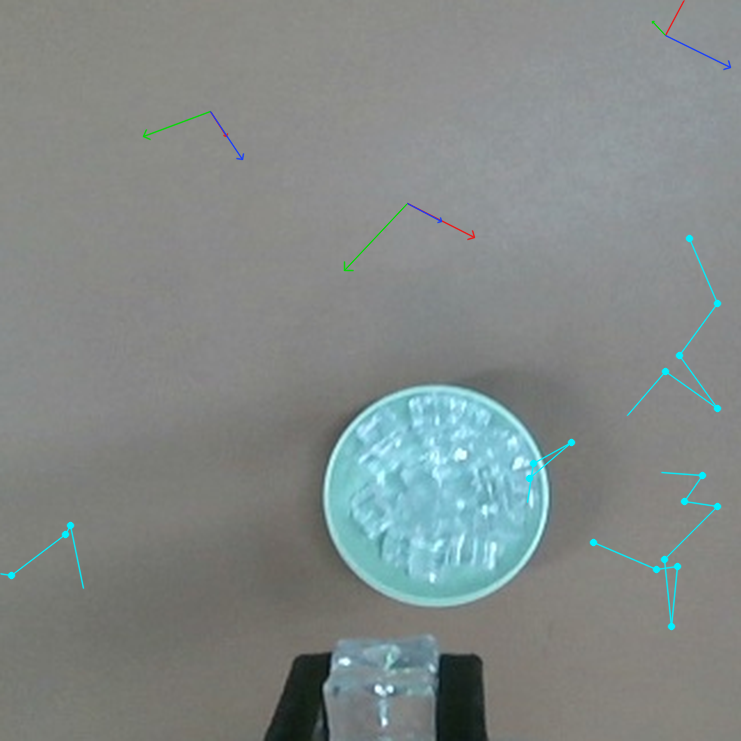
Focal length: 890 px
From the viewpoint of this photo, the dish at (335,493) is 533 millimetres away.
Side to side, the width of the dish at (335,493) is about 135 millimetres.
